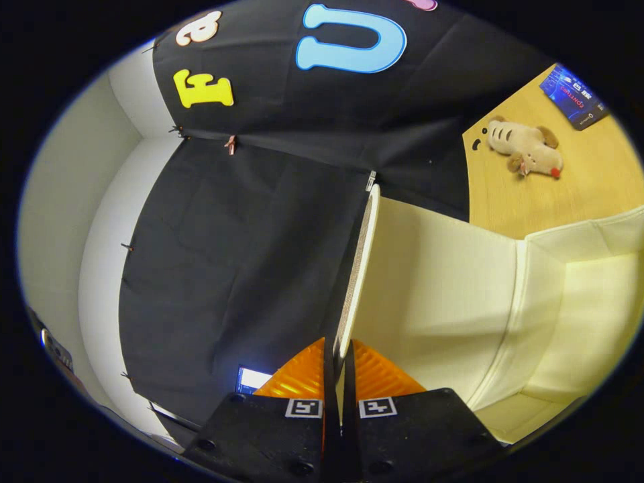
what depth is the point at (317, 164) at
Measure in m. It's 0.967 m away.
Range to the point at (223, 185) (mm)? Close to 944 mm.
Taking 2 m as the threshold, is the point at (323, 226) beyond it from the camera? no
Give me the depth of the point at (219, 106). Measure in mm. 776 mm.
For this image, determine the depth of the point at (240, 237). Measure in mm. The point at (240, 237) sits about 866 mm away.
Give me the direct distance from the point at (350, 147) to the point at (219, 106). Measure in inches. Around 27.1 in, point to point.
